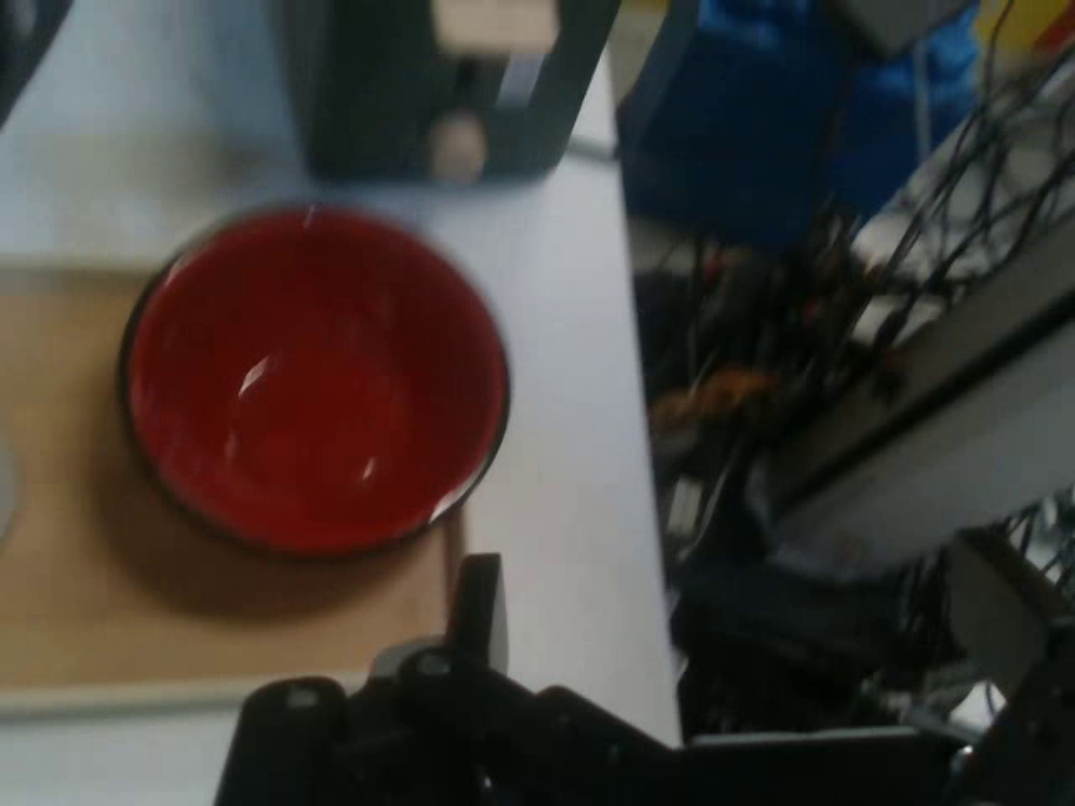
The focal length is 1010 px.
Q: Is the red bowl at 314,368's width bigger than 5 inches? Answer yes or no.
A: Yes
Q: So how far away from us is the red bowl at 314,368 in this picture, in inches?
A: 18.6 inches
